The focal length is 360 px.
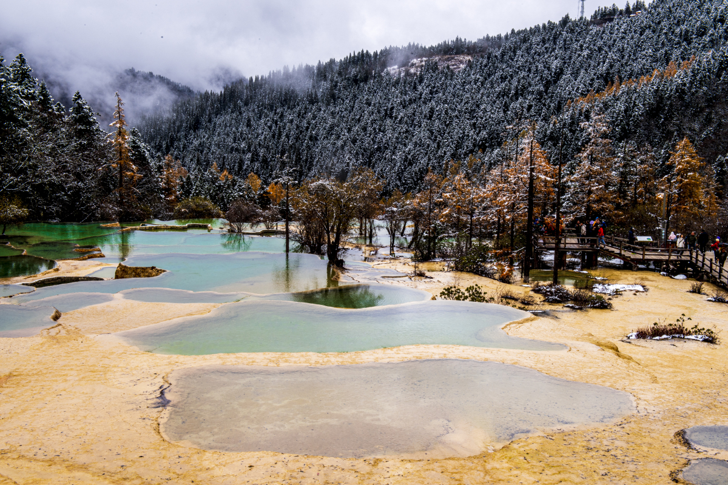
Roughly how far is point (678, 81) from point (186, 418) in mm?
104483

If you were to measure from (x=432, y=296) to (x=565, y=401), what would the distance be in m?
10.2

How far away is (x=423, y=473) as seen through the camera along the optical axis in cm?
485

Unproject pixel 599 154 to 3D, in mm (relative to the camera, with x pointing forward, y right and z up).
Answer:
(30922, 19953, 7492)

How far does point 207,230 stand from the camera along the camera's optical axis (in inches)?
2029

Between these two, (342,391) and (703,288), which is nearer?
(342,391)

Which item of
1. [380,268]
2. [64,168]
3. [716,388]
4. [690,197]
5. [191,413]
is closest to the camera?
[191,413]

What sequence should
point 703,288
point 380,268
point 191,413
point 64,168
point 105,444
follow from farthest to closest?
point 64,168 → point 380,268 → point 703,288 → point 191,413 → point 105,444

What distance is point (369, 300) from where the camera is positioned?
56.3 feet

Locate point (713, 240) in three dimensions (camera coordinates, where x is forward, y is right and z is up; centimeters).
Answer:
(3169, 3042, 18)

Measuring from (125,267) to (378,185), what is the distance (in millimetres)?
35089

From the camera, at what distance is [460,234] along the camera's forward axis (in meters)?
31.7

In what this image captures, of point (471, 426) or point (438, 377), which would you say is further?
point (438, 377)

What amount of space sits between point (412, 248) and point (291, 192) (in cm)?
1555

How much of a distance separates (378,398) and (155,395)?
14.4 ft

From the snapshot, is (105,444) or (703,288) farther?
(703,288)

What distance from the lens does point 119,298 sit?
1474 centimetres

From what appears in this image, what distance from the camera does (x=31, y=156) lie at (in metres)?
36.2

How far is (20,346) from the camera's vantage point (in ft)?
31.2

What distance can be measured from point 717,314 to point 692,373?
8.60 metres

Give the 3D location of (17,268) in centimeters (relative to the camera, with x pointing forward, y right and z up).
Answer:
(2069, -1969, -150)

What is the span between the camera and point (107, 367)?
848 centimetres

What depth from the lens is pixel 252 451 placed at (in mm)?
5371
